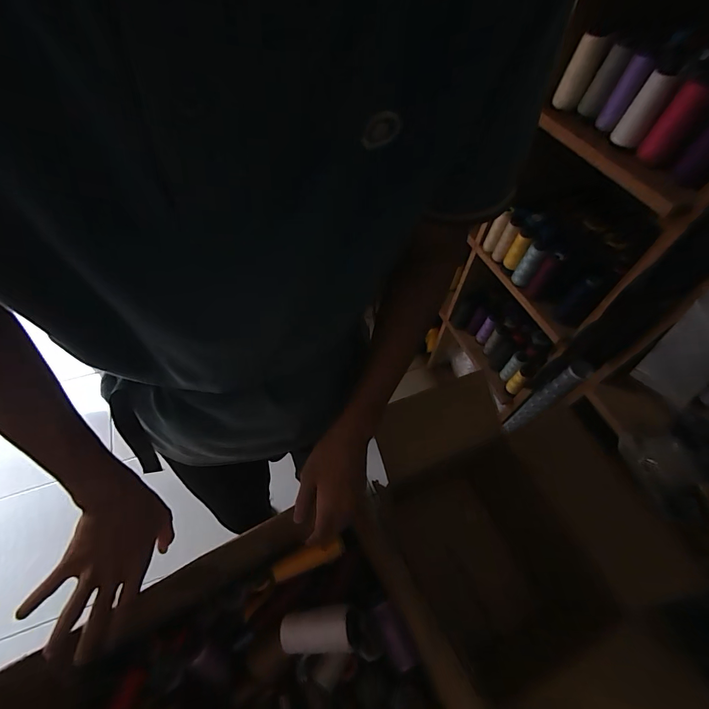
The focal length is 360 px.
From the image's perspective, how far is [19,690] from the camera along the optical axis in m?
0.389

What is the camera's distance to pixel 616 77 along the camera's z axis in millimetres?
561

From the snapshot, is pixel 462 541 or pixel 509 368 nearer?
pixel 462 541

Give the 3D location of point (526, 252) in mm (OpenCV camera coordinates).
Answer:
(373, -221, 791)

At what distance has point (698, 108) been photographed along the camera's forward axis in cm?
49.8

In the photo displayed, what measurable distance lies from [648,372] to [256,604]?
665mm

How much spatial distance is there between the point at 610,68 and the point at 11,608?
1818 millimetres

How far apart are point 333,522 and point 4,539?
1247 mm

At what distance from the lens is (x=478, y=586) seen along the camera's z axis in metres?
0.731

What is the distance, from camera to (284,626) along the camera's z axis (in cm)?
51.2

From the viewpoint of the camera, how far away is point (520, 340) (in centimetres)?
102.5

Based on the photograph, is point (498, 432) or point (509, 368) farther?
point (509, 368)

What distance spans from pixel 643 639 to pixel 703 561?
0.173 meters

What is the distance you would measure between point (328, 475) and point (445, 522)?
52.1 centimetres

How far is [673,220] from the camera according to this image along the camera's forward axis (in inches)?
20.69

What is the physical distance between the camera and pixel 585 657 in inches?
22.26

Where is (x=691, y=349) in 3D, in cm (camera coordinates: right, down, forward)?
(42.4, -0.6, 45.8)

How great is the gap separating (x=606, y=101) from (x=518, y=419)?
28.55 inches

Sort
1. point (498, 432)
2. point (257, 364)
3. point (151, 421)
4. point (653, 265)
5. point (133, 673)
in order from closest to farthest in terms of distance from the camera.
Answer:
point (257, 364)
point (151, 421)
point (133, 673)
point (653, 265)
point (498, 432)

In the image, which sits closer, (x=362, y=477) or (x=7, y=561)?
(x=362, y=477)

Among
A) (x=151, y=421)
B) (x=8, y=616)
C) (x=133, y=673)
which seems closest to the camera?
(x=151, y=421)

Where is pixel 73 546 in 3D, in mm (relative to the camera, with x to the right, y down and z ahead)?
(-271, 185, 352)

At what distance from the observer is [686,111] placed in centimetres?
50.1
